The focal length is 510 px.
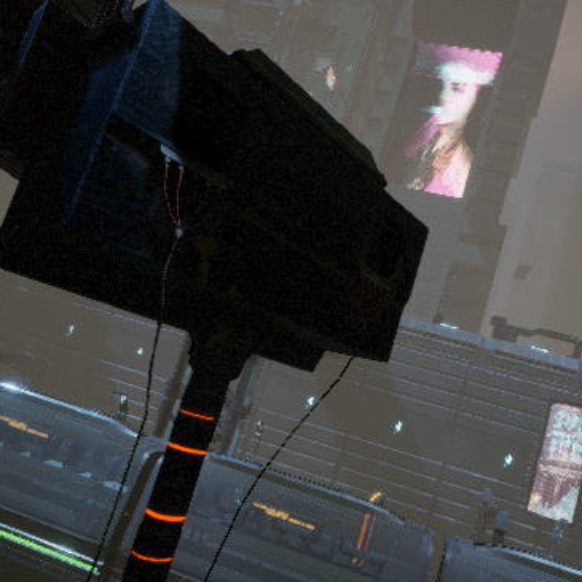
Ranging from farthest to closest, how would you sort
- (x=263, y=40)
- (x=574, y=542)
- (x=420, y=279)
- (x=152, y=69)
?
(x=263, y=40) > (x=420, y=279) > (x=574, y=542) > (x=152, y=69)

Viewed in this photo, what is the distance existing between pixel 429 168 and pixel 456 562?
5065 centimetres

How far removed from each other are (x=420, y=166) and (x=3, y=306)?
4810 centimetres

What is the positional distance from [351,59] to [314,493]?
47.8 metres

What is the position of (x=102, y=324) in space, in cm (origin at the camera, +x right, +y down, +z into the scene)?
(-1236, 257, 3734)

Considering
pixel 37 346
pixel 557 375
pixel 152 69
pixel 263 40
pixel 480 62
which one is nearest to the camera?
pixel 152 69

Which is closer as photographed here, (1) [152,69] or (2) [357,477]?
(1) [152,69]

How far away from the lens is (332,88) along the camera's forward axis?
51420 millimetres

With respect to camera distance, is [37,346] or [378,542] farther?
[37,346]

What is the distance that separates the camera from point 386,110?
47.6 meters

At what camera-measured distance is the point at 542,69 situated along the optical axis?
5026 centimetres

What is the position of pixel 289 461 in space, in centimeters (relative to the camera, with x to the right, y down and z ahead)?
(5, 1048, 3054)

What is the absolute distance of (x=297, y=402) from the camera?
31.6 meters

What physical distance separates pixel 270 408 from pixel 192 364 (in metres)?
29.5

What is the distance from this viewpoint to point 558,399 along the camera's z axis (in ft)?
85.4

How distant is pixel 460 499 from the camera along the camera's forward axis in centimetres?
2689

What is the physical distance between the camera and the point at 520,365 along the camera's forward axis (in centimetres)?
2854

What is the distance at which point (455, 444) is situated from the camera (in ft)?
91.9

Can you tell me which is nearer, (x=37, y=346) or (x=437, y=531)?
(x=437, y=531)

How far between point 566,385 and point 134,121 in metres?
30.5

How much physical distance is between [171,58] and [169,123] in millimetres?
322

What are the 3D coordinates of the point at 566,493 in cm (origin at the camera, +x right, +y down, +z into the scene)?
(1542, 1134, 2539)

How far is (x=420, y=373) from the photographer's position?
2957 cm
